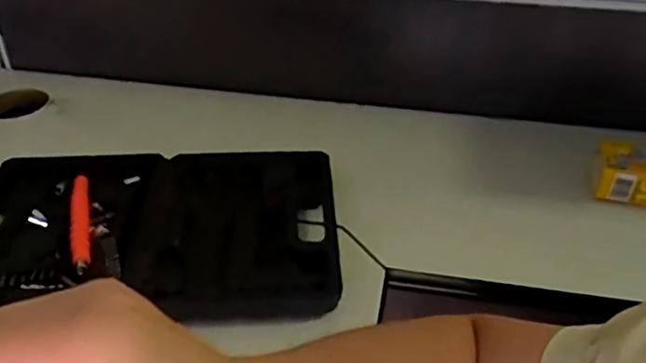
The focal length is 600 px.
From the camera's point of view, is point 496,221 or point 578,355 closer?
point 578,355

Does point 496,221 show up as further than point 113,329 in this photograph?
Yes

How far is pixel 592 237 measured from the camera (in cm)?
60.3

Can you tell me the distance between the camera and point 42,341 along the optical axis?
16.5 cm

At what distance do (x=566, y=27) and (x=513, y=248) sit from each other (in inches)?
10.51

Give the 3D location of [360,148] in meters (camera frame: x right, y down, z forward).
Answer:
(0.041, -0.036, 0.647)

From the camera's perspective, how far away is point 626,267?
1.972ft

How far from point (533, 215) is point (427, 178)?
0.380ft

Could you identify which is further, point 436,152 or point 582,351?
point 436,152

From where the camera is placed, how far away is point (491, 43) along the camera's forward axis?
719mm

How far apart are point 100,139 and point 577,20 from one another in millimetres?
587

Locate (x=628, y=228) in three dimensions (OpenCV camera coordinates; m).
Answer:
(0.307, 0.047, 0.598)

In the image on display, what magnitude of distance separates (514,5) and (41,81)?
632 millimetres

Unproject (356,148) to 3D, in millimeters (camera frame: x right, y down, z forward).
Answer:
(37, -36, 646)

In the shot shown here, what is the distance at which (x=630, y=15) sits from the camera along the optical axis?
0.657 metres

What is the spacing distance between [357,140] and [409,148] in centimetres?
6.0

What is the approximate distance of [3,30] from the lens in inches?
32.88

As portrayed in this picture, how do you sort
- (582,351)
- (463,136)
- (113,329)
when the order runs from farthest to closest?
(463,136), (582,351), (113,329)

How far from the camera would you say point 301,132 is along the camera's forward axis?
2.168 feet

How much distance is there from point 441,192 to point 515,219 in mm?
81

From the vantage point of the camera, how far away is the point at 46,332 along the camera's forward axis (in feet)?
0.543

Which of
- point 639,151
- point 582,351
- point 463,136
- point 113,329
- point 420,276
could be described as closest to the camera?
point 113,329

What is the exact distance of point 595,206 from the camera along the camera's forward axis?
607mm
